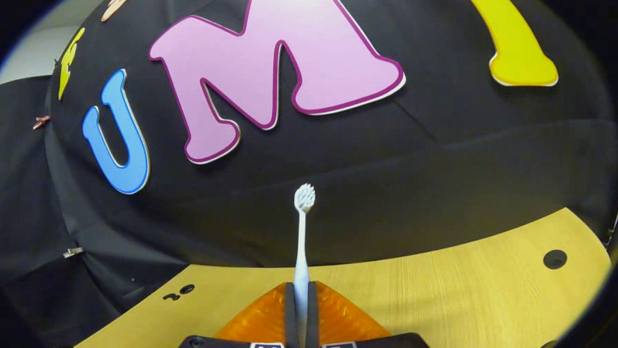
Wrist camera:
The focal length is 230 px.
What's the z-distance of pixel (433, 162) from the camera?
0.279m
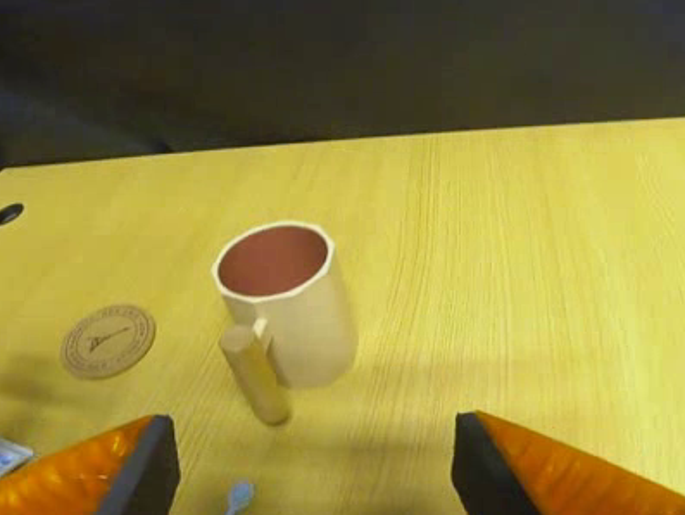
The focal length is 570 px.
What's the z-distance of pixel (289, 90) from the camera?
0.567m
